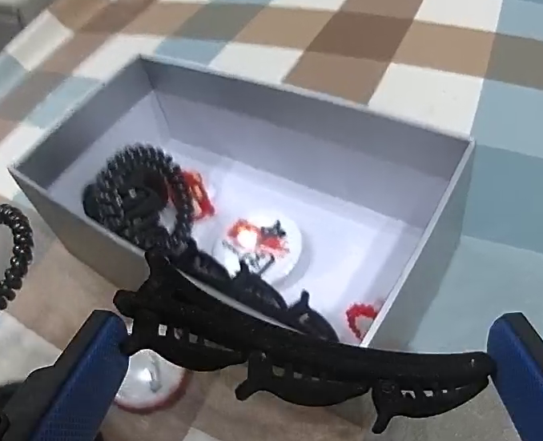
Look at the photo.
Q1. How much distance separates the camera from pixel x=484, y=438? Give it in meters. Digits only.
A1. 0.158

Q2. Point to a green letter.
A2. Not in frame

